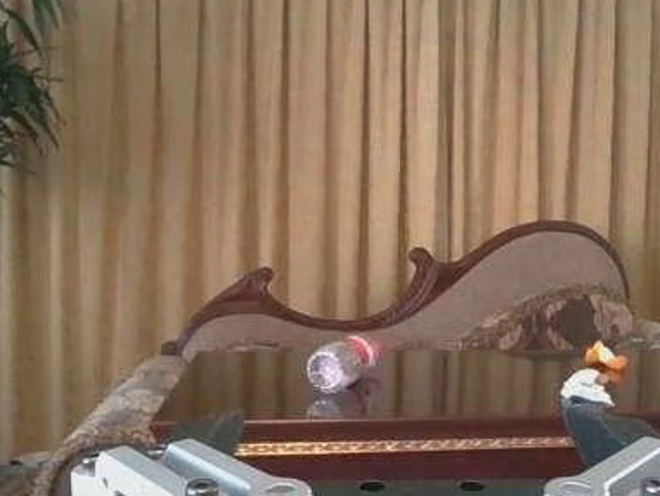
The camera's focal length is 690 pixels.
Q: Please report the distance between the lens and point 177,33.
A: 290 cm
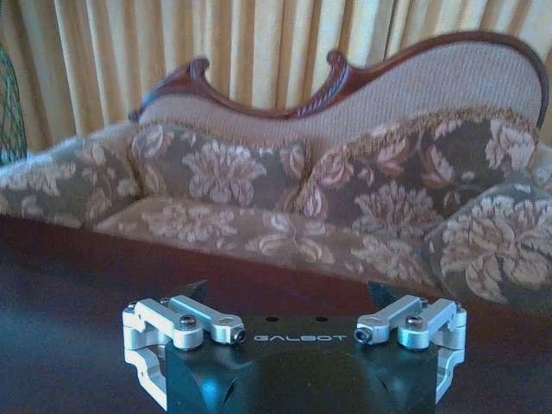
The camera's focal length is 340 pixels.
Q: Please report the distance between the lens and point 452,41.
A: 123 cm
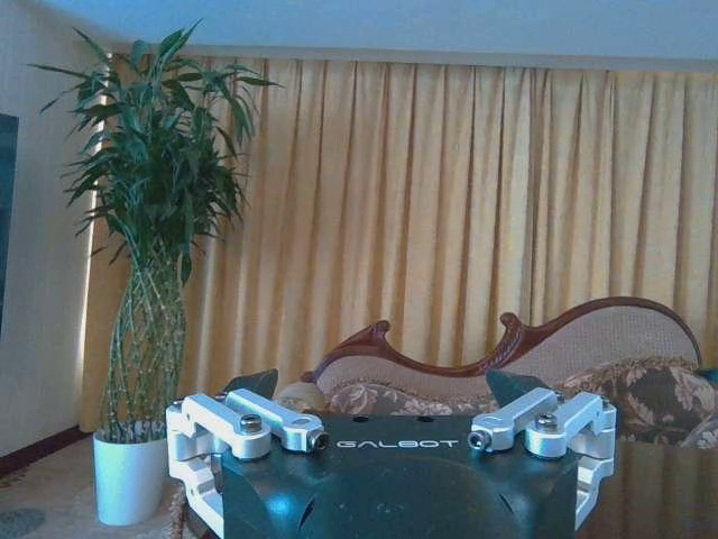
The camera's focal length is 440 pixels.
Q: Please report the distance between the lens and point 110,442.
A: 186 cm
